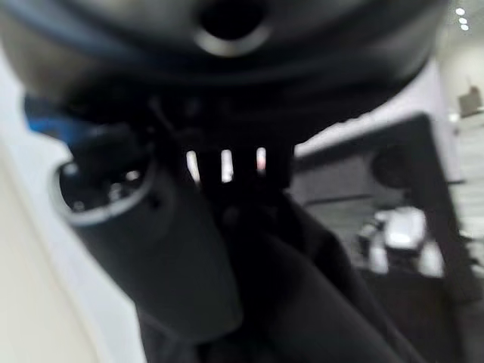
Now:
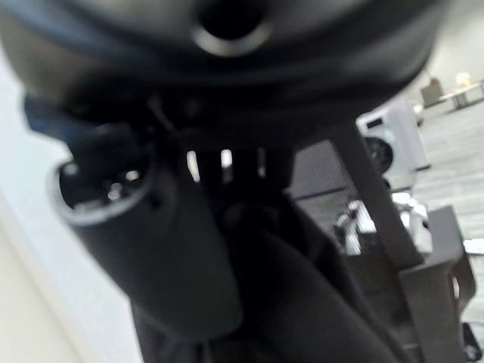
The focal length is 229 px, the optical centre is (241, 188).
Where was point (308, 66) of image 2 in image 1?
on the gripper
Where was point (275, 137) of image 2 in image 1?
on the gripper
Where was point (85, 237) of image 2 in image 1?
on the gripper
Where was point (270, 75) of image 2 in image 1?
on the gripper
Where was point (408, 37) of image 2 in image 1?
on the gripper
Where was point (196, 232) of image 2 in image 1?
on the gripper
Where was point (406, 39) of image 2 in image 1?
on the gripper
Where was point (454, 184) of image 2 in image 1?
out of view
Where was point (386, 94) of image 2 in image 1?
on the gripper
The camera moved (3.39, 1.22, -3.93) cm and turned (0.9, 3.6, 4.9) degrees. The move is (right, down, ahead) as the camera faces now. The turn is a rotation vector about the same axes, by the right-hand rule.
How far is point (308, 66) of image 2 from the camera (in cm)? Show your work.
Match in image 1: it moves with the camera, so can't triangulate
Estimated depth: about 5.3 cm
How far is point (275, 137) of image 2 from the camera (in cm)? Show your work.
Match in image 1: it moves with the camera, so can't triangulate
Estimated depth: about 8.1 cm
